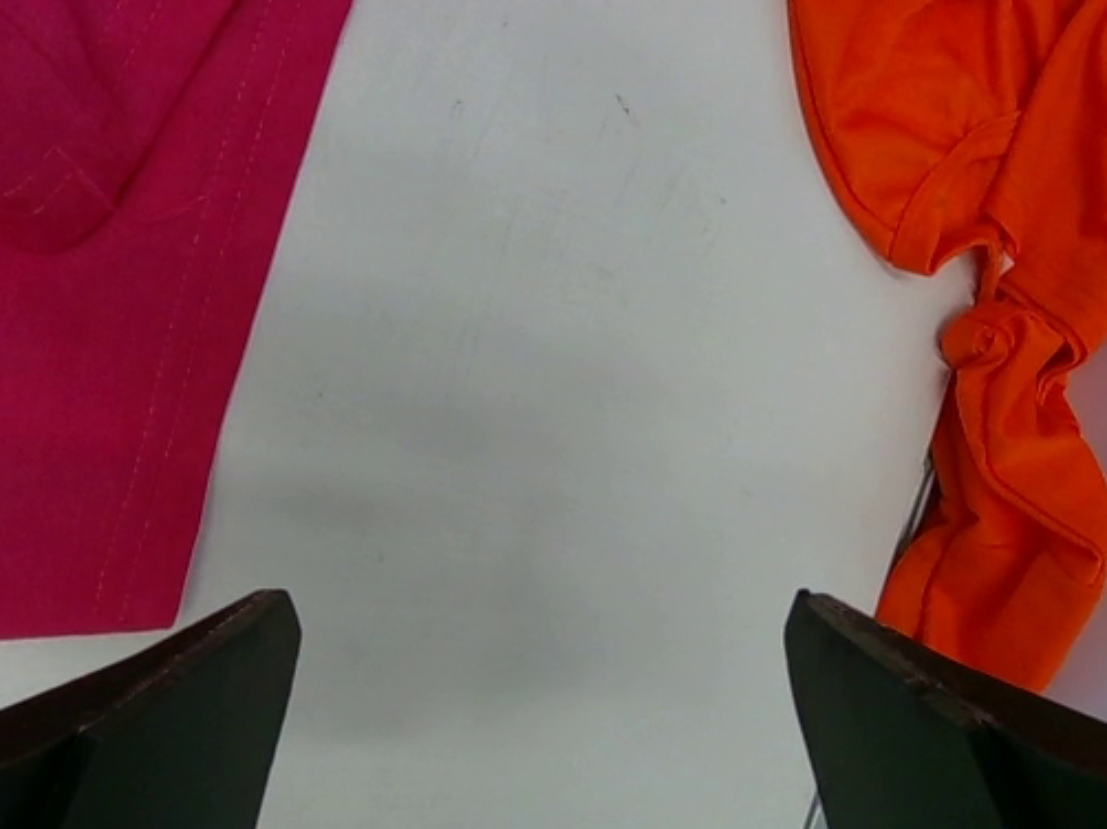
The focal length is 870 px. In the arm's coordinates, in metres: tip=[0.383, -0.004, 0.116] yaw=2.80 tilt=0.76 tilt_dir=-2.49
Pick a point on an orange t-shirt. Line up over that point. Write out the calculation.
Orange t-shirt: at (1030, 113)
Where the gripper would land: (356, 481)
Gap right in the image ≈ 0.261 m
Gap up in the image ≈ 0.114 m
Image right, in the arm's axes = (cos(yaw), sin(yaw)) = (cos(2.80), sin(2.80)) = (-0.942, 0.335)
Image up, in the arm's axes = (-sin(yaw), cos(yaw)) = (-0.335, -0.942)
Move = gap right × image right + gap up × image up = 0.261 × (-0.942, 0.335) + 0.114 × (-0.335, -0.942) = (-0.284, -0.020) m
Target = tip + move = (0.383, -0.004) + (-0.284, -0.020) = (0.099, -0.024) m
Length of the move = √((-0.284)² + (-0.020)²) = 0.285 m
Lined up to begin with (within 0.02 m)? 0.285 ≥ 0.02, so no
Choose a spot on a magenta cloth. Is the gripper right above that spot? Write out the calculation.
Magenta cloth: at (69, 142)
Where the gripper would land: (356, 481)
Gap right in the image ≈ -0.062 m
Gap up in the image ≈ 0.086 m
Image right, in the arm's axes = (cos(yaw), sin(yaw)) = (cos(2.80), sin(2.80)) = (-0.942, 0.335)
Image up, in the arm's axes = (-sin(yaw), cos(yaw)) = (-0.335, -0.942)
Move = gap right × image right + gap up × image up = -0.062 × (-0.942, 0.335) + 0.086 × (-0.335, -0.942) = (0.030, -0.102) m
Target = tip + move = (0.383, -0.004) + (0.030, -0.102) = (0.413, -0.106) m
Length of the move = √(0.030² + (-0.102)²) = 0.106 m
Lined up (within 0.02 m)? 0.106 ≥ 0.02, so no
